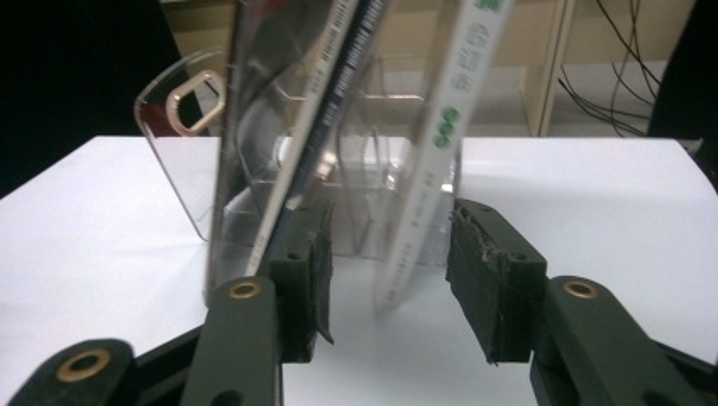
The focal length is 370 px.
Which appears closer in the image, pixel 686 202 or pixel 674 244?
pixel 674 244

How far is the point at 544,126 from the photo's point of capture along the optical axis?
1557 mm

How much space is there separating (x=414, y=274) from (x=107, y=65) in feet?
5.016

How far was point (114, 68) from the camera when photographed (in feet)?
4.395

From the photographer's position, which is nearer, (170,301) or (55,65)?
(170,301)

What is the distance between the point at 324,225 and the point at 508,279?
45 millimetres

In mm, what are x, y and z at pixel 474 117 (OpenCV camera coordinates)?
(572, -426, 1809)

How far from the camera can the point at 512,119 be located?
175.2cm

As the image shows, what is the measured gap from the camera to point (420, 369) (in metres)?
0.235

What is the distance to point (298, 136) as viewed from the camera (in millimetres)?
184

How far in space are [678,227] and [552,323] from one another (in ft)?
1.067

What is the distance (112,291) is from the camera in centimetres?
32.4

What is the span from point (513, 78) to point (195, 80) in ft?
6.961

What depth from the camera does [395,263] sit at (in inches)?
9.26

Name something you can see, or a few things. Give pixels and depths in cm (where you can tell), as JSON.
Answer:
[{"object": "white book", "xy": [424, 210], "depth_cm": 20.4}, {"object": "clear rack", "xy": [182, 153]}]

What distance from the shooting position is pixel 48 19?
1210 millimetres

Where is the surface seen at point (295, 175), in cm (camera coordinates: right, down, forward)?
(-3.4, -1.6, 19.9)

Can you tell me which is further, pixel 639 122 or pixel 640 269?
pixel 639 122
